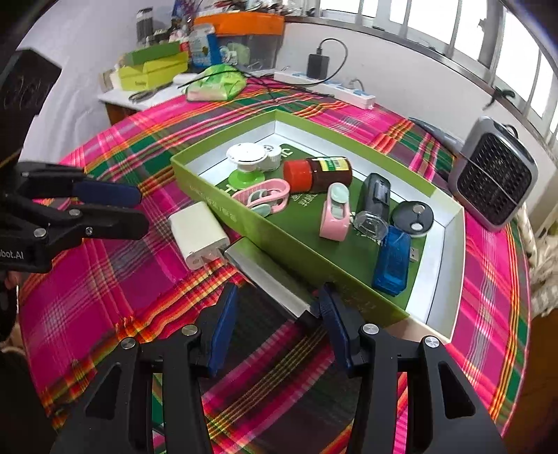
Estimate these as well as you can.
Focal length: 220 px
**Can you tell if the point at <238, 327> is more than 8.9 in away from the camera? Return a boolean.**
False

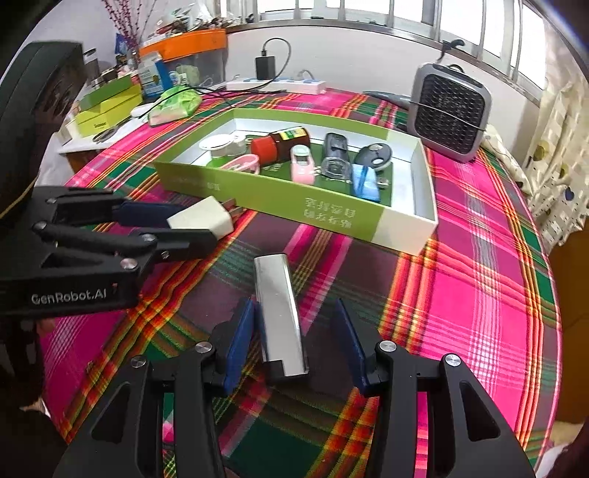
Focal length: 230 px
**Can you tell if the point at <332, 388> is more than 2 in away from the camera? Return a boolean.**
True

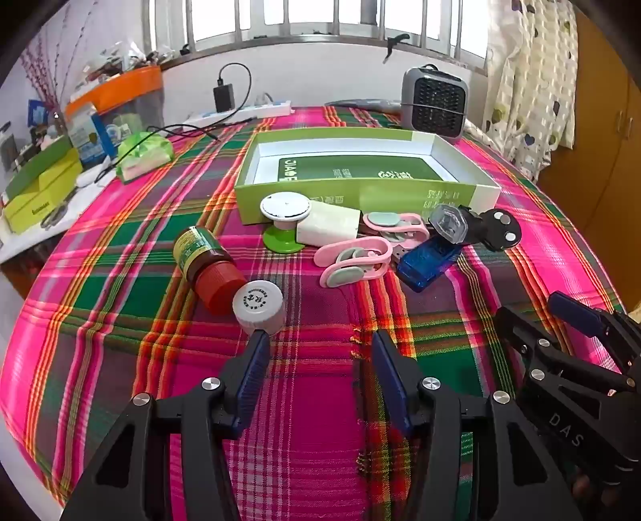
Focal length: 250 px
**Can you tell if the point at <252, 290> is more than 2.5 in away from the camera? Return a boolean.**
True

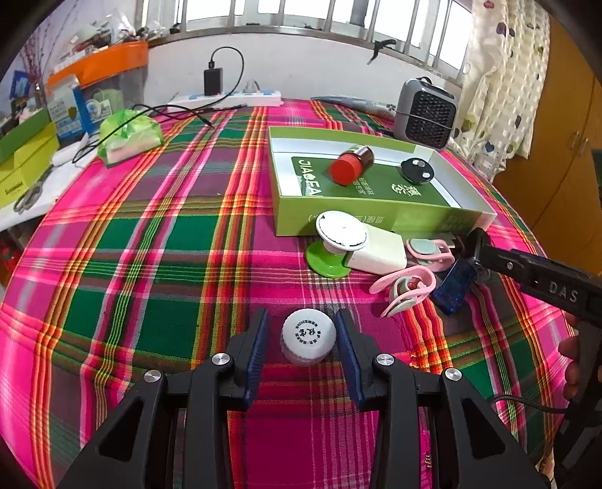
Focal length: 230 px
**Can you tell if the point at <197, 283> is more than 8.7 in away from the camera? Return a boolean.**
False

